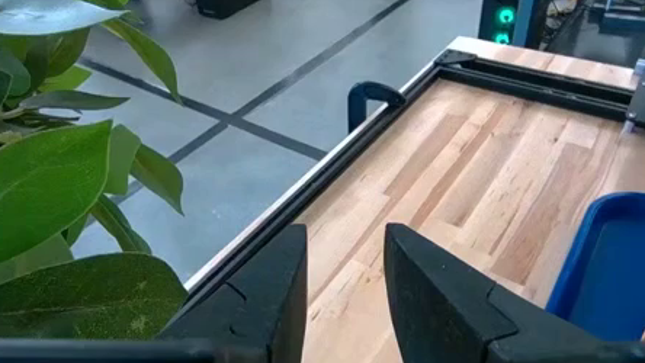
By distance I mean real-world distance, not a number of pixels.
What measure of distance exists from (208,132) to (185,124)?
7.22 inches

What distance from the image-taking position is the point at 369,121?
755 mm

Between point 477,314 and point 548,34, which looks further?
point 548,34

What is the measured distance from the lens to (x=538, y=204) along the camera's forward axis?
0.61 metres

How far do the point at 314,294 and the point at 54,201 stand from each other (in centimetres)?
46.1

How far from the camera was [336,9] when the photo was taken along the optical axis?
3705mm

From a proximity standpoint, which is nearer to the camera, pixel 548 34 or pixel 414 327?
pixel 414 327

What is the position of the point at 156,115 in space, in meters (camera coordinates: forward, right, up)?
(2.667, -0.959, 0.382)

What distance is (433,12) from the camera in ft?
11.43

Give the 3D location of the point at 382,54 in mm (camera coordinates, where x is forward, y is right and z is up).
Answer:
(3015, 387, 821)

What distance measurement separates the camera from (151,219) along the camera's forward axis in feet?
6.53

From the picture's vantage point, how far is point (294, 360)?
83 mm

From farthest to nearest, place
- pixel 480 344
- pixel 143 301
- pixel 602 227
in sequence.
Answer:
pixel 602 227 > pixel 143 301 > pixel 480 344

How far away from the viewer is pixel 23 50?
166mm

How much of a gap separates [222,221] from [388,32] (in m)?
2.00

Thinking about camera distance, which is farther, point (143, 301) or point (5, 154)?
point (143, 301)

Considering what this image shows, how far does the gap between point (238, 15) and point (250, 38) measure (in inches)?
20.39

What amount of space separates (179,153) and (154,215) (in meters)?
0.45

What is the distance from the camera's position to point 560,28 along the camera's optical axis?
2.39 meters

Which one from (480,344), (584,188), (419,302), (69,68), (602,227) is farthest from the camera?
(584,188)

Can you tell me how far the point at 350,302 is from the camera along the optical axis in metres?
0.52

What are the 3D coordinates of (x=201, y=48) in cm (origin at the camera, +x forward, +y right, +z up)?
(333.9, -87.7, 96.2)

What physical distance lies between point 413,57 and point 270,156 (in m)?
1.25
